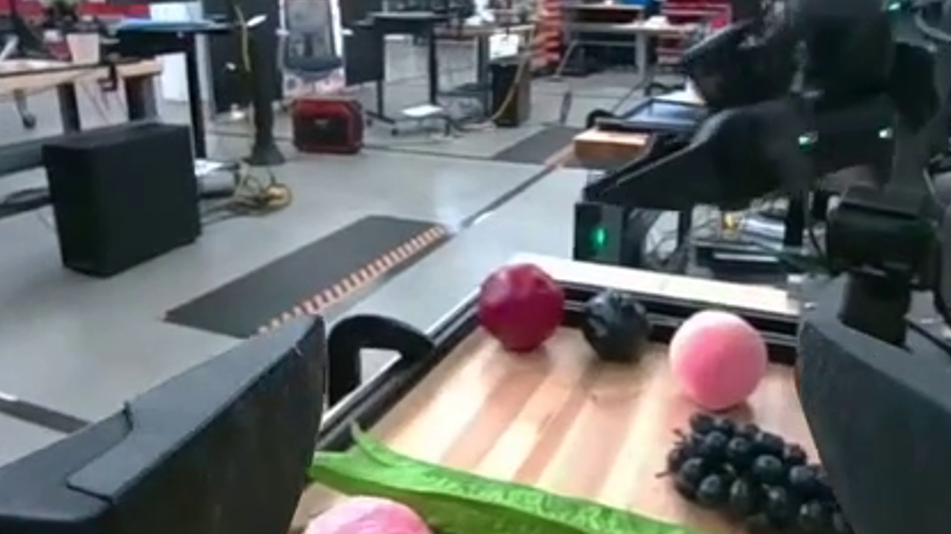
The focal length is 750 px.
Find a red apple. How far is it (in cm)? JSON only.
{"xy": [519, 312], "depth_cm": 68.3}
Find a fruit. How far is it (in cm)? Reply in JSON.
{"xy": [615, 319], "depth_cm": 67.8}
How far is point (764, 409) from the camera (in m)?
0.60
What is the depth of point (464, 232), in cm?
372.3
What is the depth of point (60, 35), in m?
3.53
